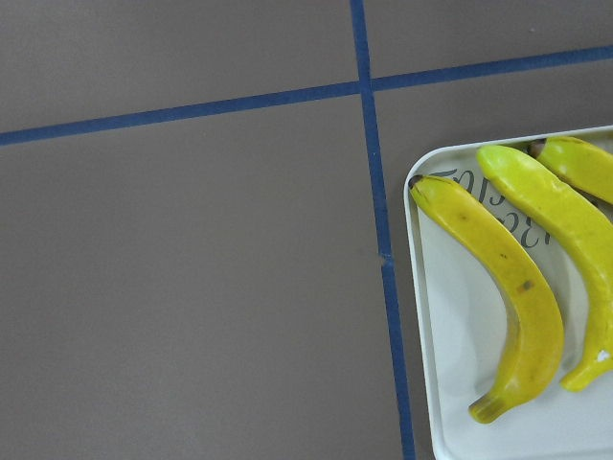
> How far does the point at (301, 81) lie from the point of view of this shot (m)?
0.345
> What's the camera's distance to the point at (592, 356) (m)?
0.335
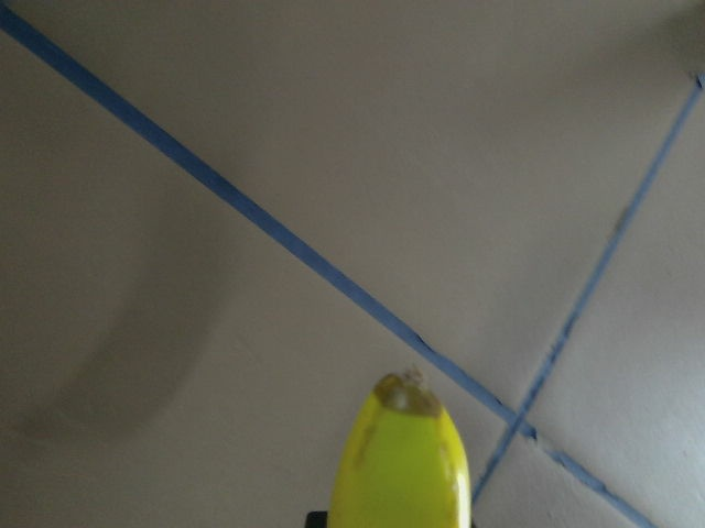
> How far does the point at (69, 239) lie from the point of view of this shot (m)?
0.260
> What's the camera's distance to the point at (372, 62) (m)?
0.318
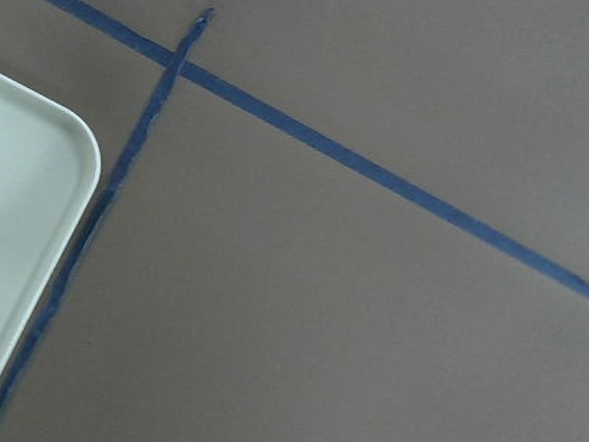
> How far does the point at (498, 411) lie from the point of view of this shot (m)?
0.437
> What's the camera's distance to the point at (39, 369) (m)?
0.380
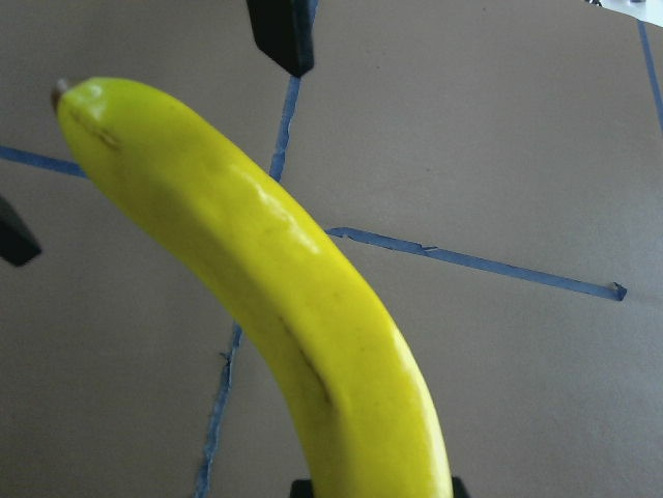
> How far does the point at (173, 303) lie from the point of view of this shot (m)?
0.318
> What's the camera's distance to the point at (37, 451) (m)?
0.266
